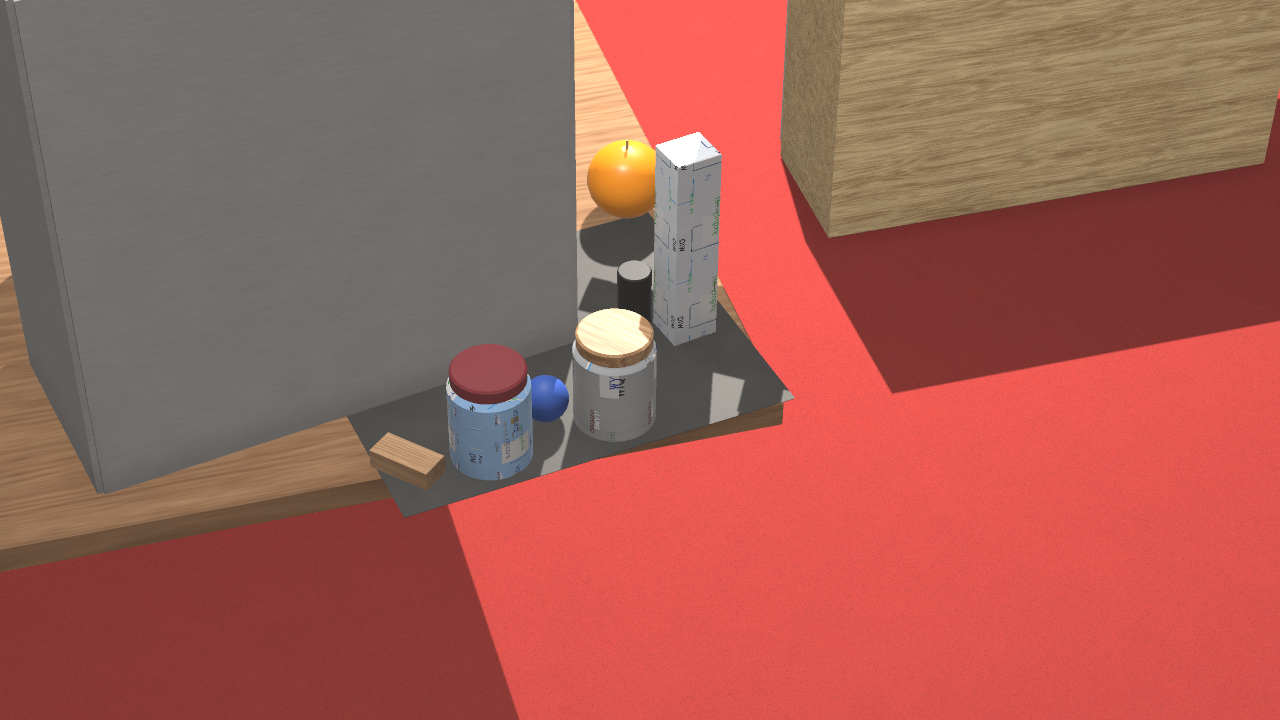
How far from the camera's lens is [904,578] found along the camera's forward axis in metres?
2.90

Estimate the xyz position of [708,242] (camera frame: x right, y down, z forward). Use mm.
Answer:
(63, -108, 2210)

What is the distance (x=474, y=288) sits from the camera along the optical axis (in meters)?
2.17

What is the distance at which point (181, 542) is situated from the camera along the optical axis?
115.59 inches

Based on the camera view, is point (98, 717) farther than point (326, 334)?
Yes

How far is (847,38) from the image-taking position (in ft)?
10.53

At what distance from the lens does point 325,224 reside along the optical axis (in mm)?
2048

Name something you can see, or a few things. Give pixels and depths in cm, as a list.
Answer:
- ball [548,398]: 215.5 cm
- box [686,237]: 219.2 cm

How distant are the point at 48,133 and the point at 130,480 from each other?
1.224 ft

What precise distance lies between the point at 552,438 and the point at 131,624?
87.6 cm

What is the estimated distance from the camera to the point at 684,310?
7.371 ft

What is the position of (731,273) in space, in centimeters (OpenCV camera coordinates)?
(12.8, -12.1, 335.9)

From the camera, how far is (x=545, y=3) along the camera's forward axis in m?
2.02

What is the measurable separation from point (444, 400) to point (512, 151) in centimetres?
25.3

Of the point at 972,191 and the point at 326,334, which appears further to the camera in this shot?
the point at 972,191

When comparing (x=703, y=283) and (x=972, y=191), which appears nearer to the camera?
(x=703, y=283)

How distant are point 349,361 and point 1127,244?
1.59 meters

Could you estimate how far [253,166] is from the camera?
1.98 m
